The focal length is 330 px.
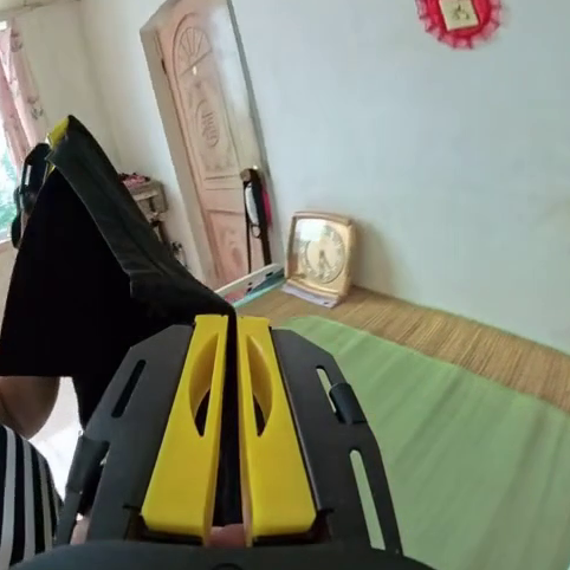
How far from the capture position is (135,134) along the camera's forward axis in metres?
2.485

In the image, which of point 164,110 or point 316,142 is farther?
point 164,110

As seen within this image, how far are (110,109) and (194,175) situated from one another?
1322mm

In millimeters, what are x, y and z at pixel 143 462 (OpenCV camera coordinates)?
(-29, 38, 59)

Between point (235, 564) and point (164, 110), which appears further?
point (164, 110)

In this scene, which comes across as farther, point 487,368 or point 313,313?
point 313,313

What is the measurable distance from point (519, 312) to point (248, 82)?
1.510 metres

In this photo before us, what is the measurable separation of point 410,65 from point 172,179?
1.862m

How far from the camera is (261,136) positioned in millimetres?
1569

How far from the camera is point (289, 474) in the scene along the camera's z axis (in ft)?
0.210

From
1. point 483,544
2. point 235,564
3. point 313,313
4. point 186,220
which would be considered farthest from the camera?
point 186,220

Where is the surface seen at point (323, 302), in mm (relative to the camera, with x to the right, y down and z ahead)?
(164, 70, 1410)

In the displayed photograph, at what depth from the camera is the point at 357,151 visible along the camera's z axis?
1.248 metres

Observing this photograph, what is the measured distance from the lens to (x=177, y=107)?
6.858ft

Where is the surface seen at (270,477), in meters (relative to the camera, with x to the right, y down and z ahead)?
(-0.002, 0.041, 0.063)

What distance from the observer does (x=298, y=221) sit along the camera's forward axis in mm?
1539

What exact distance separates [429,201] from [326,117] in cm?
52.7

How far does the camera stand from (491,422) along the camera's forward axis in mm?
728

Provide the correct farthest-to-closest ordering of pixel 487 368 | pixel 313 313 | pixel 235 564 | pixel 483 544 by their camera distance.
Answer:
1. pixel 313 313
2. pixel 487 368
3. pixel 483 544
4. pixel 235 564

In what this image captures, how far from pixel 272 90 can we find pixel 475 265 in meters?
1.119

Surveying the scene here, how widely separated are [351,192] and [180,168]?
1455mm

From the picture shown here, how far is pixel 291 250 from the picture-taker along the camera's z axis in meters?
1.586

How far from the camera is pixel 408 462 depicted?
0.672 m
